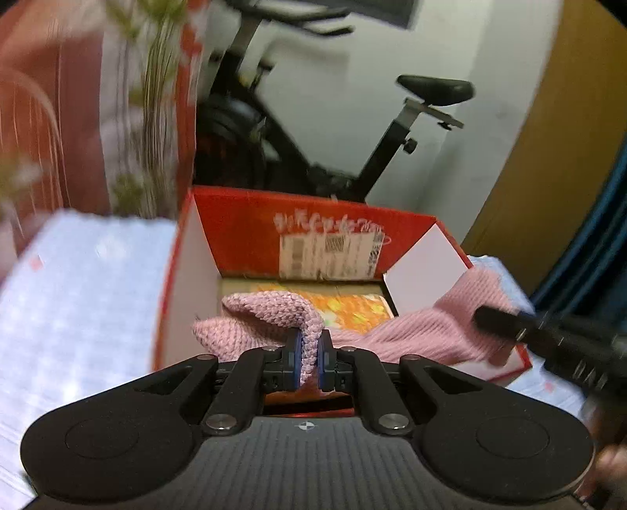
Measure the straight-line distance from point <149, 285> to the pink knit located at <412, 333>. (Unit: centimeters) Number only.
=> 31.3
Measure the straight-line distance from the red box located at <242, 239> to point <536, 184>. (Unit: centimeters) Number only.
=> 68.2
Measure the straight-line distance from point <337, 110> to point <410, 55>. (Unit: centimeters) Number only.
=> 38.7
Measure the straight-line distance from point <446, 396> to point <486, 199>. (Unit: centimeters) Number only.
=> 78.2
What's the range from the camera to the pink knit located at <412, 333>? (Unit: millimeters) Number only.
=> 169
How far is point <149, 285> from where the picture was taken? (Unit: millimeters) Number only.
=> 335
